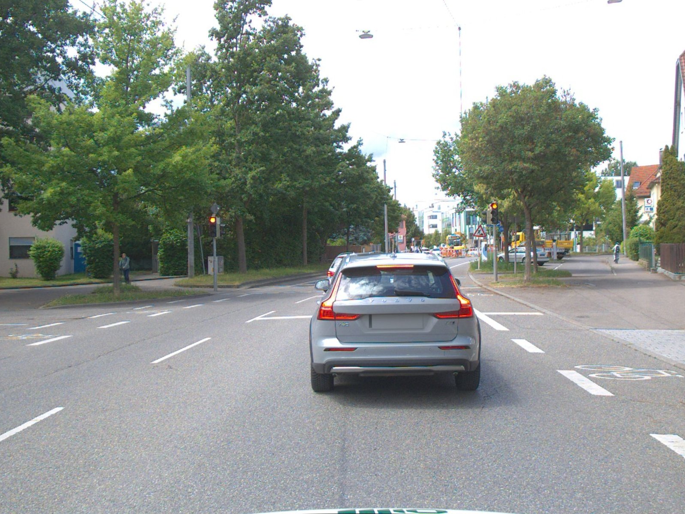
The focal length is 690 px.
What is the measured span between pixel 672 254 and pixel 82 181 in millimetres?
23047

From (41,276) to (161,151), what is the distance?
18510mm

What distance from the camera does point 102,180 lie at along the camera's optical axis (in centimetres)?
2640

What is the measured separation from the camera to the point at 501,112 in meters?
25.3

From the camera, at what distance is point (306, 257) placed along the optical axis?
2009 inches

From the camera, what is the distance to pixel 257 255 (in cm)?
5251

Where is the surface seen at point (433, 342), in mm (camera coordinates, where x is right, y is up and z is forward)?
(893, -803, 6773)

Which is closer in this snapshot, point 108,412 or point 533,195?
point 108,412

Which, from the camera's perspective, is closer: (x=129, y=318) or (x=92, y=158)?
(x=129, y=318)

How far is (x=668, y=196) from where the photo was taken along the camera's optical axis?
40882mm

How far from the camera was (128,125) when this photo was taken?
76.5 feet

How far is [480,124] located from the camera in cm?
2578

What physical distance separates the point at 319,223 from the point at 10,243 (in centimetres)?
2286

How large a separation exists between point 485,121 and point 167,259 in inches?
1059

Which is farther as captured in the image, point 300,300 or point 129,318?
point 300,300

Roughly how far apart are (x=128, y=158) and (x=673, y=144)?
1286 inches

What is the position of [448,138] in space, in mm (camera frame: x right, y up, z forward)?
(6527, 6938, 42294)

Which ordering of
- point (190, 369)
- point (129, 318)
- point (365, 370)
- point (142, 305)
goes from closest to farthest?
point (365, 370) → point (190, 369) → point (129, 318) → point (142, 305)

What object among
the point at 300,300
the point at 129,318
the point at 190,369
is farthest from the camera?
the point at 300,300

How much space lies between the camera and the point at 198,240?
45.5 metres

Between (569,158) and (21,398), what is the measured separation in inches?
783

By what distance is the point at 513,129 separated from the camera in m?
24.6

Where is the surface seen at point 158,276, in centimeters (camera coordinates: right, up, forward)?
(-1215, -119, 4589)
